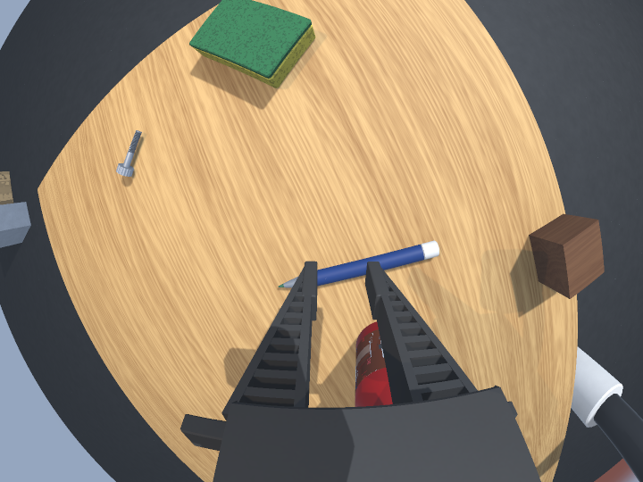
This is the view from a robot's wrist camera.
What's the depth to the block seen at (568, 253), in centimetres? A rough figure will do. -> 15 centimetres.
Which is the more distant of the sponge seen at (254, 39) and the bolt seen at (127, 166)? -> The bolt.
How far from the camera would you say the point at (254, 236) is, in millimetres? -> 229 millimetres.
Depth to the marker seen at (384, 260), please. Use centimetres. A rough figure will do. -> 21 centimetres.
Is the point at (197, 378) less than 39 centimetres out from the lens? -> Yes.
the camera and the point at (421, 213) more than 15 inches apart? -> No.
